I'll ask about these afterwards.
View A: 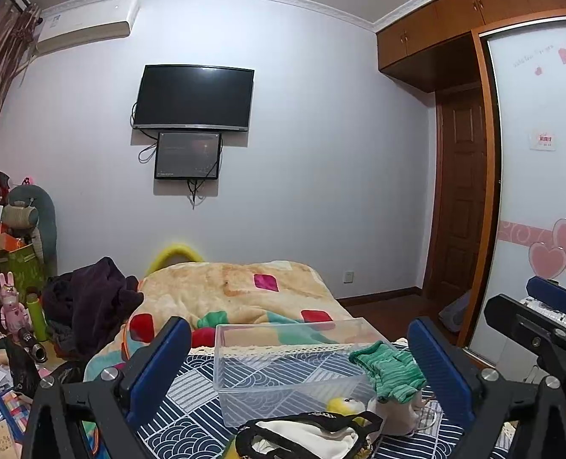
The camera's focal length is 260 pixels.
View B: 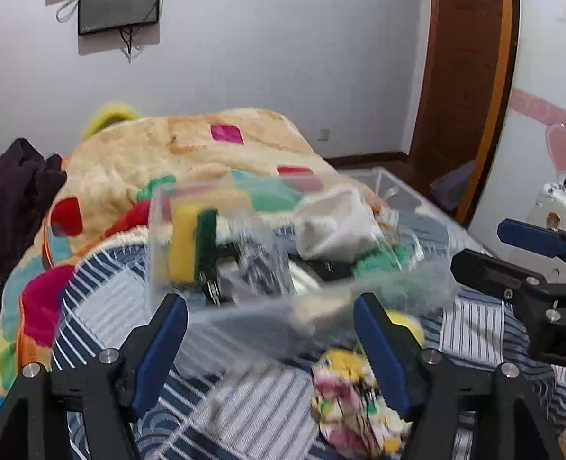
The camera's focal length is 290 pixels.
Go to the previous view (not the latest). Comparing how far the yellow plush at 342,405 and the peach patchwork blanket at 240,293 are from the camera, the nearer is the yellow plush.
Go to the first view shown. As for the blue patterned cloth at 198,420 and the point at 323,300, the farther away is the point at 323,300.
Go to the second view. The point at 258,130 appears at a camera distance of 79.6 centimetres.
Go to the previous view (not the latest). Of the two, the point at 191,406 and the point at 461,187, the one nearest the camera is the point at 191,406.
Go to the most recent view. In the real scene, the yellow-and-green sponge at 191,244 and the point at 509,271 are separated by 22.1 centimetres, point to point.
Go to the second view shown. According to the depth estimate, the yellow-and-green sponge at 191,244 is 23.1 centimetres from the camera.
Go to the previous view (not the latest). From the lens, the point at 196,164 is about 146.5 centimetres away.
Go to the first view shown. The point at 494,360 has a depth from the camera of 94.8 centimetres.
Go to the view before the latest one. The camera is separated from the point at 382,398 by 21.2 centimetres.
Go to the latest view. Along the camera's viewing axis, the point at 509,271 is 10.6 centimetres out.
